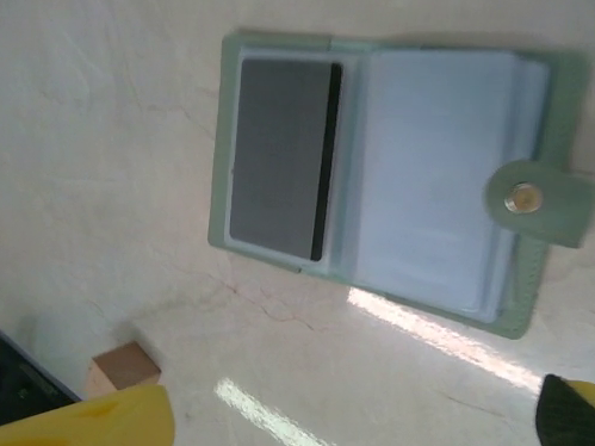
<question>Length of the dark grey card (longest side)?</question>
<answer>around 8.4cm</answer>
